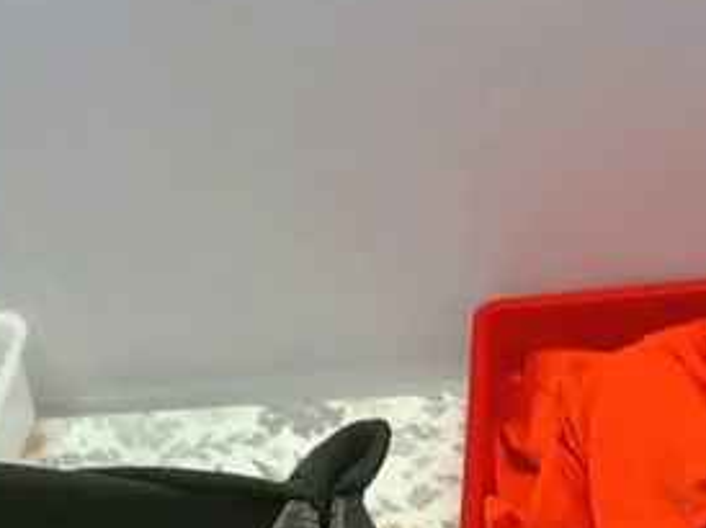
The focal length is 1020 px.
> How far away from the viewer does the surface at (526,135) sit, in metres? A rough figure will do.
Somewhere near 0.73 metres.
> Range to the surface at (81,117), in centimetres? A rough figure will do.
77 centimetres or so.
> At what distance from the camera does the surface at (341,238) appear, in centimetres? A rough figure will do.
81 centimetres, roughly.
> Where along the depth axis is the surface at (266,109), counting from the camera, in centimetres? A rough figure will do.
Looks like 75 centimetres.
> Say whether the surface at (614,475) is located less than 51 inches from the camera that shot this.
Yes.
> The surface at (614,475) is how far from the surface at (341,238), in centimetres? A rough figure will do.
approx 28 centimetres
